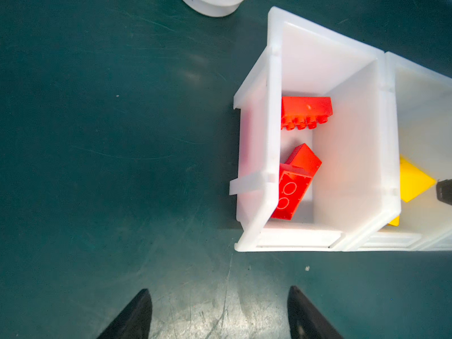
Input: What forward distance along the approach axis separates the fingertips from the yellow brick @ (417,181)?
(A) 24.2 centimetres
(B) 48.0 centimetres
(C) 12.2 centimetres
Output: C
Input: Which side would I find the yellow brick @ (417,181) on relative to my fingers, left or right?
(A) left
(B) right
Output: B
